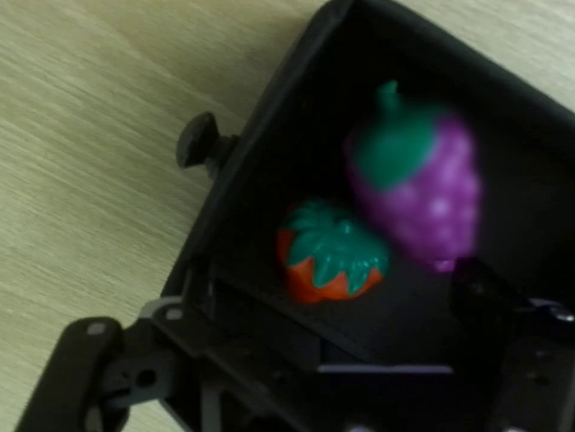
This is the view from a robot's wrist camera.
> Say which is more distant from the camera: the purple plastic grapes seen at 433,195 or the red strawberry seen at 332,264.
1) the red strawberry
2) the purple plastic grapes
1
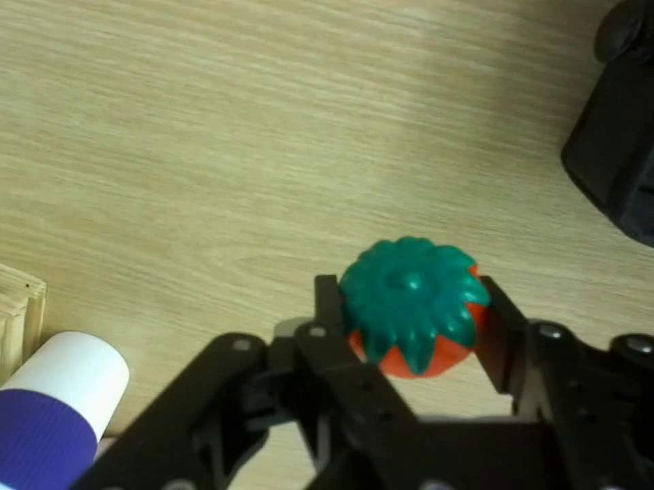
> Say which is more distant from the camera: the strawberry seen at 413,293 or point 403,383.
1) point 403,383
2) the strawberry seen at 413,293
1
